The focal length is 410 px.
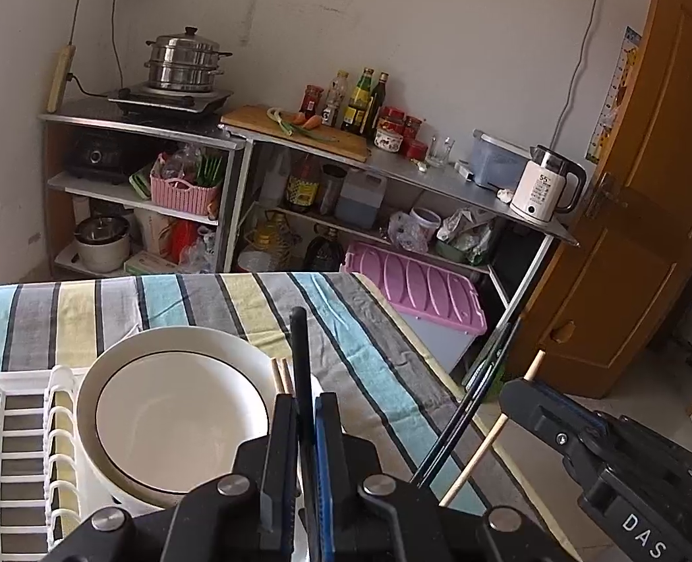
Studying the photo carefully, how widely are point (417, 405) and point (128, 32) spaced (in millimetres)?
1720

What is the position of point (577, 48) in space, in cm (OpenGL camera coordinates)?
(97.7, 96.1, -126.9)

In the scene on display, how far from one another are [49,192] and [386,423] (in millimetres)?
1434

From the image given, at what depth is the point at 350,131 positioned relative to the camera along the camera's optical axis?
1463mm

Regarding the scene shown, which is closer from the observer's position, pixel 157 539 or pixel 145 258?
pixel 157 539

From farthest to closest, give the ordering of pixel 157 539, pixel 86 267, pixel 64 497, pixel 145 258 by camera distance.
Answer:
pixel 145 258 > pixel 86 267 > pixel 64 497 > pixel 157 539

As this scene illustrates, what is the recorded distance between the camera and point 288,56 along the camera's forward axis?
4.486 feet

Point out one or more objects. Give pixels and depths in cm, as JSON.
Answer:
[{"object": "striped woven cloth", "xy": [195, 304], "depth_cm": 44.0}, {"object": "smooth glazed white ceramic plate", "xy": [182, 420], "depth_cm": 26.0}]

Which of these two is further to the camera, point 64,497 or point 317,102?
point 317,102

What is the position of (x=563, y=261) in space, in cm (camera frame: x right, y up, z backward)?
(81.1, 7.8, -135.6)

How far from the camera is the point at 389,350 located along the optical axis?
1.593ft

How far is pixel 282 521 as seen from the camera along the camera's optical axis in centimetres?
7.1

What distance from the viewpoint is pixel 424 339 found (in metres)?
1.38

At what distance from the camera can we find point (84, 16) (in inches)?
37.40

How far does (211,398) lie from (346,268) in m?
1.15

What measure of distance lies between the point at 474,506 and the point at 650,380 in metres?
2.70

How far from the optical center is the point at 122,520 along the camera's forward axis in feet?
0.20

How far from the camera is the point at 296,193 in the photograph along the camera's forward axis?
148.8 centimetres
